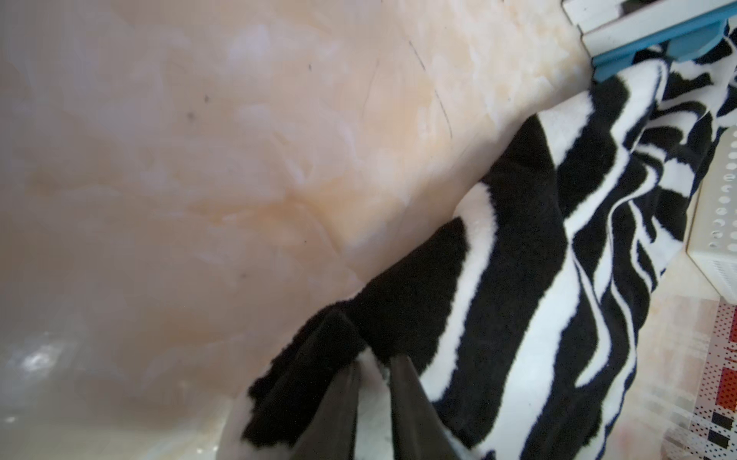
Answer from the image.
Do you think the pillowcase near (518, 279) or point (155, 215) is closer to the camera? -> point (155, 215)
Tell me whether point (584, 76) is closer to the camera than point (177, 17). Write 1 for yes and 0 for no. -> 0
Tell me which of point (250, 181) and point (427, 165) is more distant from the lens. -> point (427, 165)
